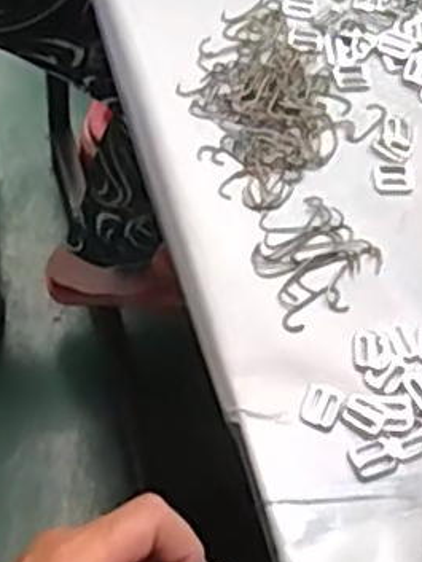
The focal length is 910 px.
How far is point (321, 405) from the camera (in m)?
0.464
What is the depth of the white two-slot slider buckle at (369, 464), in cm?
45.5
